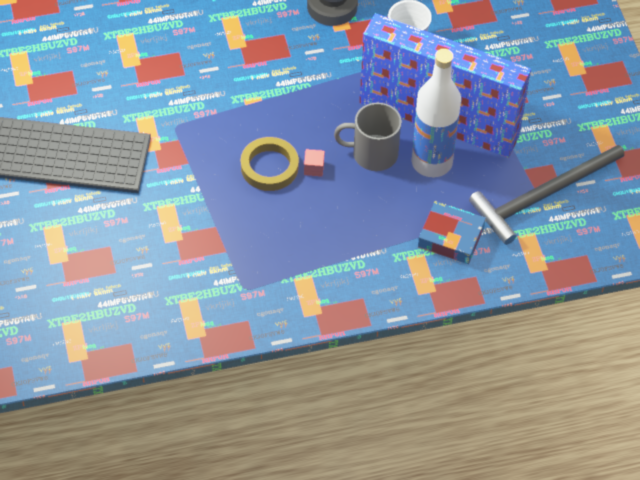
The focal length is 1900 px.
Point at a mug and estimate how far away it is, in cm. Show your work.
Position in the image: (374, 136)
Edge pixels: (354, 156), (397, 113)
Apparent size = √((397 − 354)² + (156 − 113)²) = 61 px
Physical size ≈ 11.1 cm
Depth = focal length × physical size / apparent size = 1900 × 11.1 / 61 = 345.7 cm
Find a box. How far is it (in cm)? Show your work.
Position in the image: (451, 232)
Edge pixels: (425, 223), (478, 241)
Apparent size = √((478 − 425)² + (241 − 223)²) = 56 px
Physical size ≈ 9.9 cm
Depth = focal length × physical size / apparent size = 1900 × 9.9 / 56 = 335.9 cm
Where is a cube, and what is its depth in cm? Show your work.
Position in the image: (314, 163)
Edge pixels: (314, 150), (314, 175)
Apparent size = 175 − 150 = 25 px
Physical size ≈ 4.5 cm
Depth = focal length × physical size / apparent size = 1900 × 4.5 / 25 = 342.0 cm
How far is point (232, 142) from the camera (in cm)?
351.6
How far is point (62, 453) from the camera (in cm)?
384.0
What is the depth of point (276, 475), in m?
3.822
